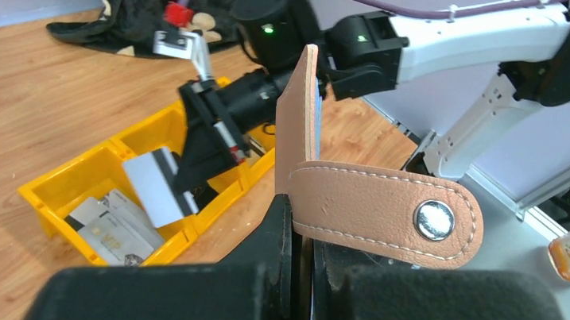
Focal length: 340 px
- In this wrist-cam shot, is the silver stud seen at (433, 214) on the left or the right side of the fingers?
1) left
2) right
- 2)
